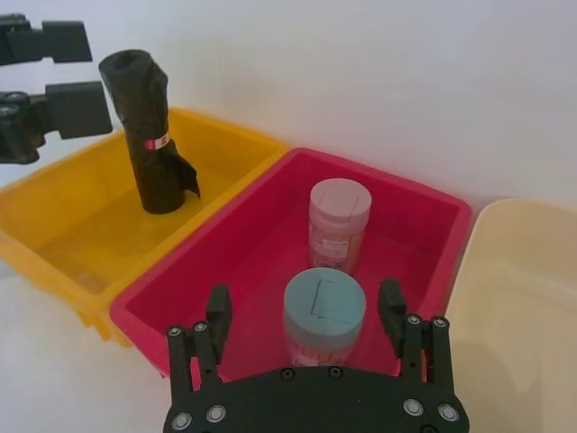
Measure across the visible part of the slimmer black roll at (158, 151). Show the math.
True size ≈ 16.3 cm
Edge pixels: (126, 50), (176, 208)
Apparent size = √((176 - 126)² + (208 - 50)²) = 166 px
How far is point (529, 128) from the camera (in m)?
0.274
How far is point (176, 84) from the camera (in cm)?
44.7
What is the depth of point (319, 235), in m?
0.294
